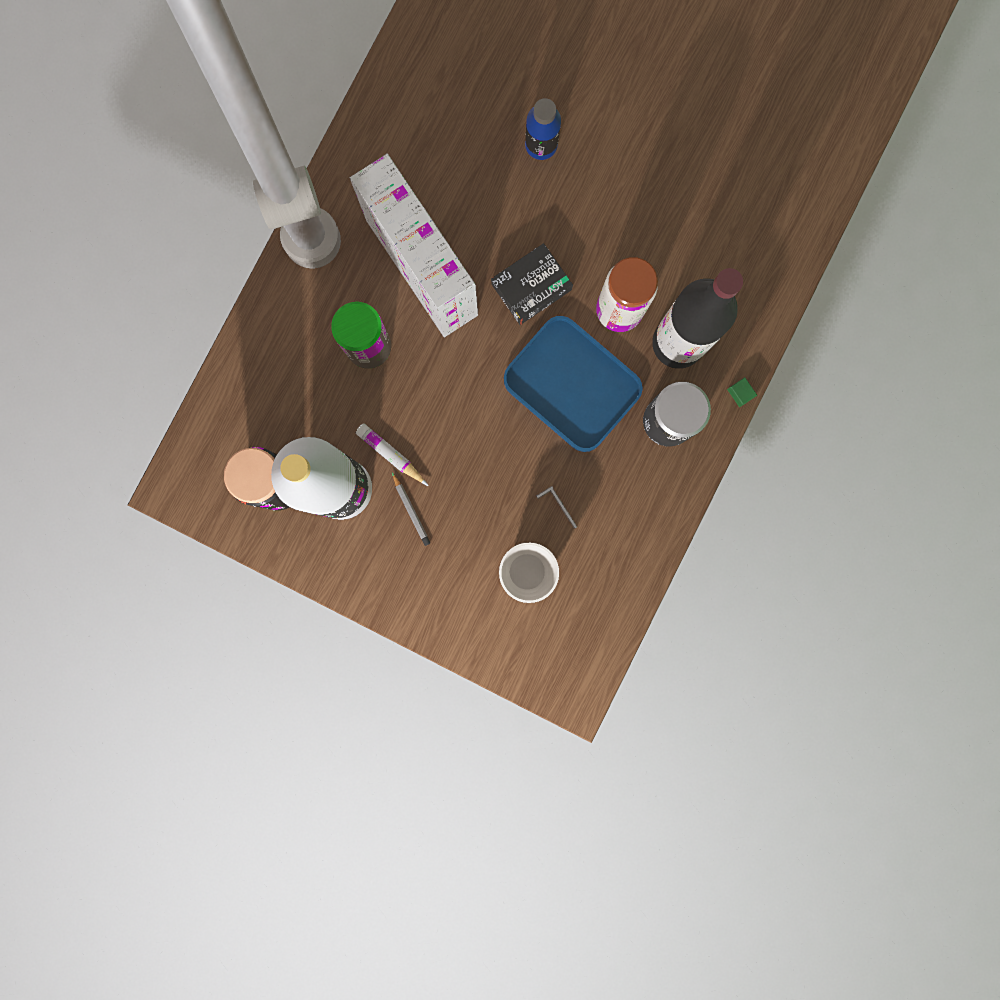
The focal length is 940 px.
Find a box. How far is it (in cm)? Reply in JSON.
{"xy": [415, 245], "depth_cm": 120.3}
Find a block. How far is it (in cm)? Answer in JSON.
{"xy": [742, 392], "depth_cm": 132.9}
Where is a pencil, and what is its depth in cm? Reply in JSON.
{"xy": [411, 512], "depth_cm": 133.1}
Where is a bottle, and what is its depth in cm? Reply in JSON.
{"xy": [542, 130], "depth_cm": 128.9}
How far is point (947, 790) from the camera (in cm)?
191.2
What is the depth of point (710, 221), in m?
1.367
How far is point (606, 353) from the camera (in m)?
1.344
